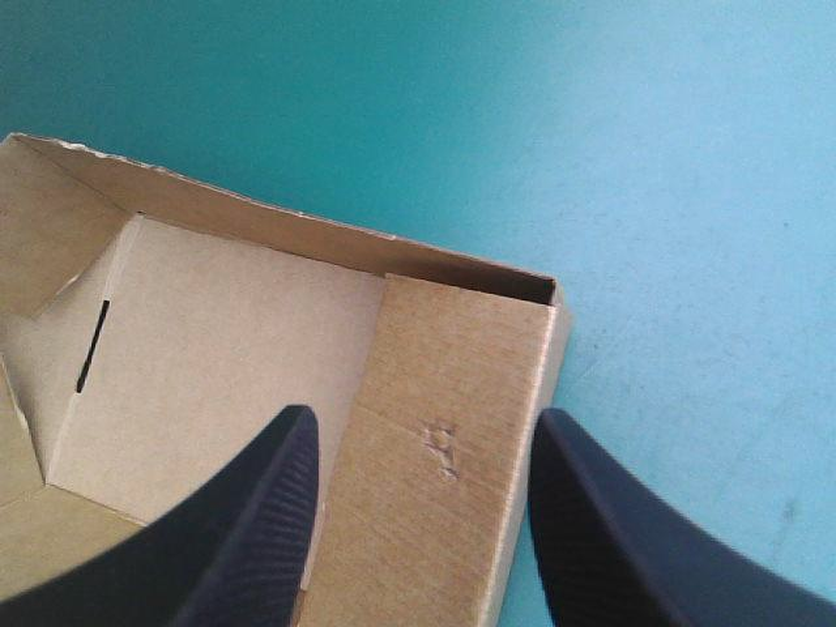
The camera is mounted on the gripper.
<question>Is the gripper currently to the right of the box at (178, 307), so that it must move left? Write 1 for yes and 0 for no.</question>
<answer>1</answer>
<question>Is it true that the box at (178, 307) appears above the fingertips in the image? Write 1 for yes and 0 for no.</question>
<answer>1</answer>
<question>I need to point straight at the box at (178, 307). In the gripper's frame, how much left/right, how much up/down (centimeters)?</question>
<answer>left 15.4 centimetres, down 8.8 centimetres</answer>
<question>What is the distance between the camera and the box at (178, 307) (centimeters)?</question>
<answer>41.3 centimetres</answer>
